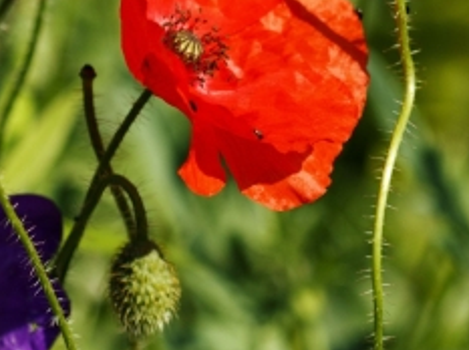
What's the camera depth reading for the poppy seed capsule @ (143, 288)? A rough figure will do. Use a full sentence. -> From the lens, the poppy seed capsule @ (143, 288) is about 44 centimeters away.
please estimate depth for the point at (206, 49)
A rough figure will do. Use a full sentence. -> In camera coordinates, the point at (206, 49) has a depth of 49 centimeters.
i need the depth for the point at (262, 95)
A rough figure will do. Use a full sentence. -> From the viewpoint of this photo, the point at (262, 95) is 47 centimeters away.
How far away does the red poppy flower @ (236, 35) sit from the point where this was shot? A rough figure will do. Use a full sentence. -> The camera is separated from the red poppy flower @ (236, 35) by 48 centimeters.
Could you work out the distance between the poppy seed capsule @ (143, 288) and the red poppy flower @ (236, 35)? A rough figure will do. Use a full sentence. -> As the crow flies, the poppy seed capsule @ (143, 288) to the red poppy flower @ (236, 35) is 6 centimeters.
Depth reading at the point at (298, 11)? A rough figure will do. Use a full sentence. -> From the viewpoint of this photo, the point at (298, 11) is 48 centimeters away.
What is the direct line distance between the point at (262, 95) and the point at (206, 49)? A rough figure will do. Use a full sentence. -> As the crow flies, the point at (262, 95) to the point at (206, 49) is 2 centimeters.
